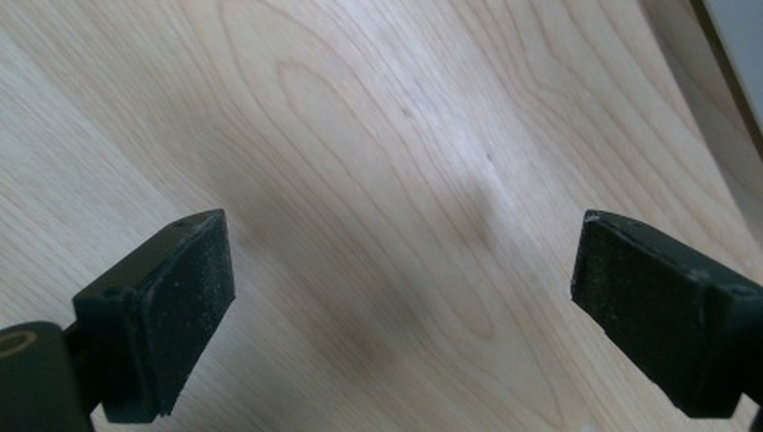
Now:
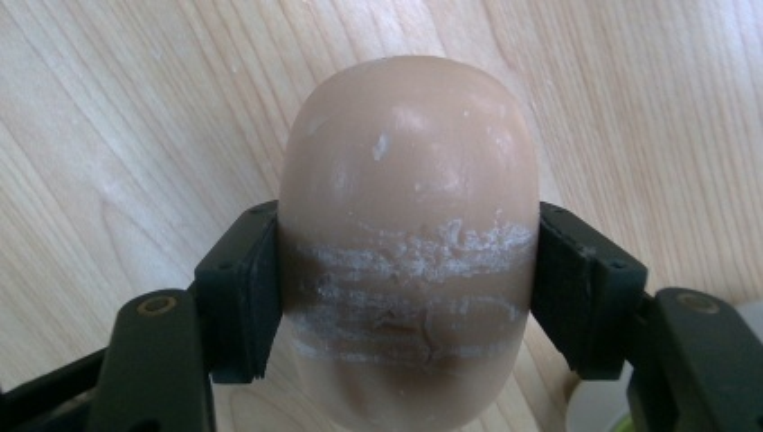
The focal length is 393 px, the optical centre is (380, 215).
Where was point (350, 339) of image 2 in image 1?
out of view
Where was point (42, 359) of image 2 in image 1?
out of view
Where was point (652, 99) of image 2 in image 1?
out of view
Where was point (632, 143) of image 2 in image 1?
out of view
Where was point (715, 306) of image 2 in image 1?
on the gripper
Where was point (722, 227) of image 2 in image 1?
out of view
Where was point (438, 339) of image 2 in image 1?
out of view
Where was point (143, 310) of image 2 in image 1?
on the gripper
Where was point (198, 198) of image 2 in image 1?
out of view
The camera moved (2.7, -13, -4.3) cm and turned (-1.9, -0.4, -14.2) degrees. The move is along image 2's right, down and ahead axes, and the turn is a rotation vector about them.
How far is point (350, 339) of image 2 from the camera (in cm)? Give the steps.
In image 1: out of view, so can't triangulate
Depth by eye ≈ 7.6 cm
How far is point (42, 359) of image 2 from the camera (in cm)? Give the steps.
In image 1: out of view, so can't triangulate
Depth by eye ≈ 12.8 cm
